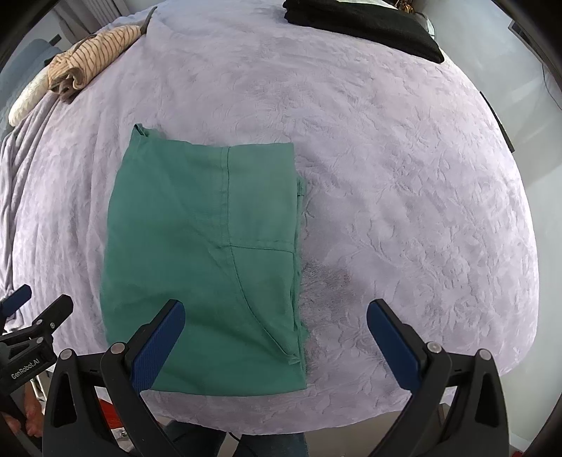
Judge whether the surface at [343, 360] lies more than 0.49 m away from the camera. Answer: nope
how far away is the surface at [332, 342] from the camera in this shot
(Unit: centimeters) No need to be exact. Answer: 23 cm
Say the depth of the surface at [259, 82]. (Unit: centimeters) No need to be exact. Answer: 30 cm
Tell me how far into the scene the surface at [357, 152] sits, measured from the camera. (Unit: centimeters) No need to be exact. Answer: 28 cm
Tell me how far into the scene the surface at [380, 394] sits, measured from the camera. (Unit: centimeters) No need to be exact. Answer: 21 cm
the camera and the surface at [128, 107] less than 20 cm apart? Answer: nope
